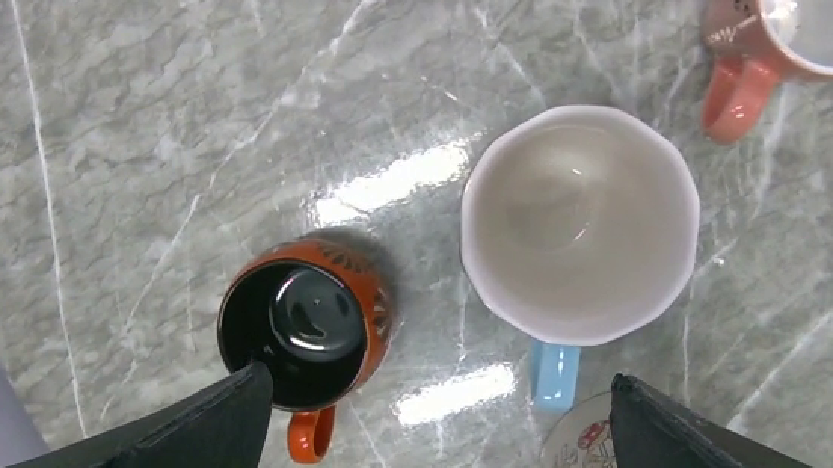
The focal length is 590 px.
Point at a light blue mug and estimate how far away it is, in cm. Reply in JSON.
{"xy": [578, 227], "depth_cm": 31.2}
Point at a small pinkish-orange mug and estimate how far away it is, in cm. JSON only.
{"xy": [805, 11], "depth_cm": 27.9}
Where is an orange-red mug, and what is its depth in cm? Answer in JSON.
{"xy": [302, 334], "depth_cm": 31.8}
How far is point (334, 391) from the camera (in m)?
0.284
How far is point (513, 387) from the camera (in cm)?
33.7
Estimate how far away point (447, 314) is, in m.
0.327
